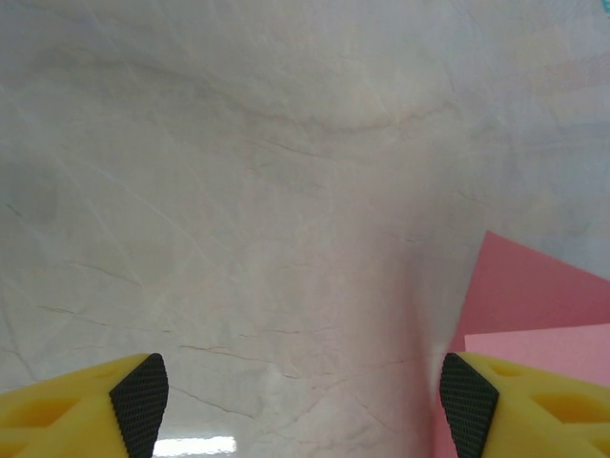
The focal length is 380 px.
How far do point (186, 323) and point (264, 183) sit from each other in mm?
70

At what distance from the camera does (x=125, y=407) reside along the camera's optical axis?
0.073 meters

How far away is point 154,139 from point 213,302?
7.1 cm

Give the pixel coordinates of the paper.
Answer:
(534, 295)

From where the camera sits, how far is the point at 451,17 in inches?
10.06

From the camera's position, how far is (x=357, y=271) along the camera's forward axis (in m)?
0.216

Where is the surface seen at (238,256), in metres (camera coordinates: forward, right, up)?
(0.168, -0.027, -0.012)

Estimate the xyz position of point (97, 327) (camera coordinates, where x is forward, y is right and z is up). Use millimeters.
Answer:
(135, -73, -35)

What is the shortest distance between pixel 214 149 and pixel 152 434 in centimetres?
10.9

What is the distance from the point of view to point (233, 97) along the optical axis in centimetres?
16.1

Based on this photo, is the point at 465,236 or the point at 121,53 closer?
the point at 121,53

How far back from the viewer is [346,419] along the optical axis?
220mm

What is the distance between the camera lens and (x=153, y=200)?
14.4 centimetres

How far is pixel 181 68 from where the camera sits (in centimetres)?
14.7

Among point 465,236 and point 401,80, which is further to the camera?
point 465,236

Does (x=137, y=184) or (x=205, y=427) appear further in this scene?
(x=205, y=427)

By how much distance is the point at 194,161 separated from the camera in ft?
0.501

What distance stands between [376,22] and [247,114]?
105mm
